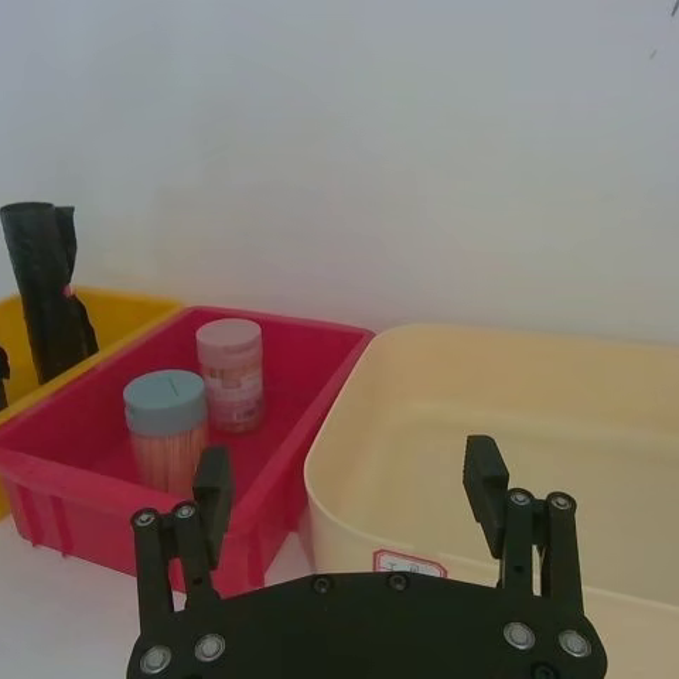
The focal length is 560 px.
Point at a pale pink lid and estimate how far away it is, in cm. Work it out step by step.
Pixel: (231, 340)
Endpoints: (197, 343), (260, 343)
Span in pixels = 260 - 197 = 63 px
Real span: about 4.6 cm
Distance from the camera = focal length * real span / span in pixels = 560 * 4.6 / 63 = 40.9 cm
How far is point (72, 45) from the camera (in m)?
0.501
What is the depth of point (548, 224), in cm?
41.8
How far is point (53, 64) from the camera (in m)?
0.516
